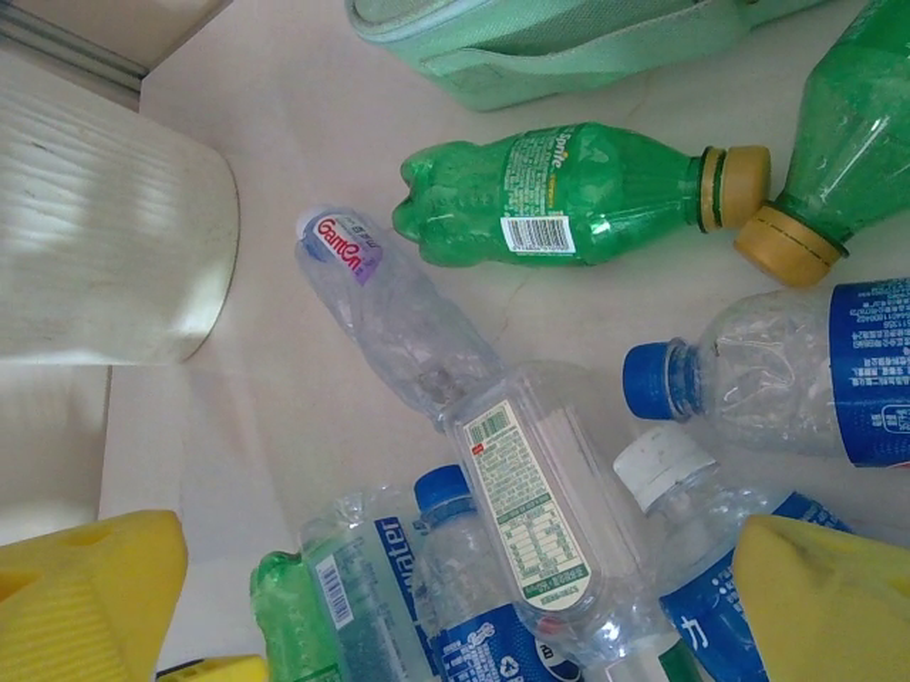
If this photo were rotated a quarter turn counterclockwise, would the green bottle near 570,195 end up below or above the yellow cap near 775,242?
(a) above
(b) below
b
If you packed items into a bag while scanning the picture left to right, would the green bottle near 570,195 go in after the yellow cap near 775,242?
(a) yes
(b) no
b
